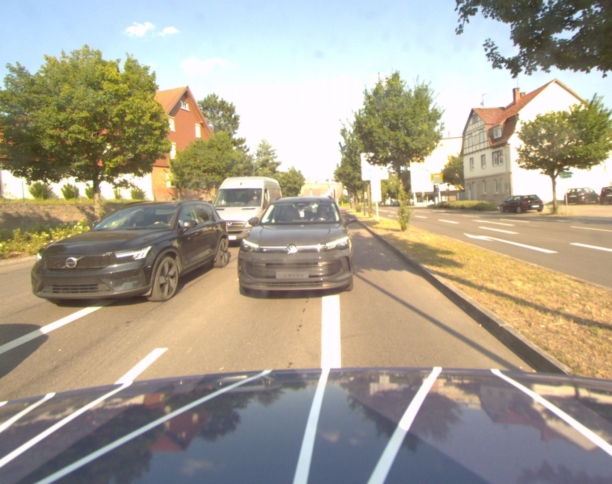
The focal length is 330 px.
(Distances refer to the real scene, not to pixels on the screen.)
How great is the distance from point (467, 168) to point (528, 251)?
35870mm

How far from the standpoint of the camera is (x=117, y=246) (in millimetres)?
5252

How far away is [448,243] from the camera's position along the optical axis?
34.6ft

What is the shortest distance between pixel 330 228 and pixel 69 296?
439 centimetres

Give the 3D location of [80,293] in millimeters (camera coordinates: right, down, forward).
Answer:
(-2985, 656, 4732)

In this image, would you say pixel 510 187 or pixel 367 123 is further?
pixel 510 187

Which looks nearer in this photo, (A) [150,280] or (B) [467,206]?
(A) [150,280]

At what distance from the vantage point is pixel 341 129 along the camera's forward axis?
2337cm

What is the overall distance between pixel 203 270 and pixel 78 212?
20680 millimetres

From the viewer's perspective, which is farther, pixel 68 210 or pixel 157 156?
pixel 68 210

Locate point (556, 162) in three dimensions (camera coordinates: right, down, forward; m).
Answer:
(18.05, -5.66, 22.04)

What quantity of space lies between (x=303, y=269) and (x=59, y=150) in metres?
13.9

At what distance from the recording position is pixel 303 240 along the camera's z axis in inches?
206

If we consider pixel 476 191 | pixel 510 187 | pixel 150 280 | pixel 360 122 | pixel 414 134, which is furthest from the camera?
pixel 476 191

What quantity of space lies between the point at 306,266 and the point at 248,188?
27.1 ft

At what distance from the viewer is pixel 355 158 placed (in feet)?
75.4

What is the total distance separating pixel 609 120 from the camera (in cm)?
1885

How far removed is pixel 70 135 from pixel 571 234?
19988mm

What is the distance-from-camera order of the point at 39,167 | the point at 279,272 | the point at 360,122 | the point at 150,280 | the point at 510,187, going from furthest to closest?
the point at 510,187 → the point at 39,167 → the point at 360,122 → the point at 150,280 → the point at 279,272

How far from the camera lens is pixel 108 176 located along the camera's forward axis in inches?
677

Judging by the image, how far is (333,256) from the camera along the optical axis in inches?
200

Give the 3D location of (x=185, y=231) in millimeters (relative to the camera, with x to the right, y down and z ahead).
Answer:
(-2178, -222, 6206)

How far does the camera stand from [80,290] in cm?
475
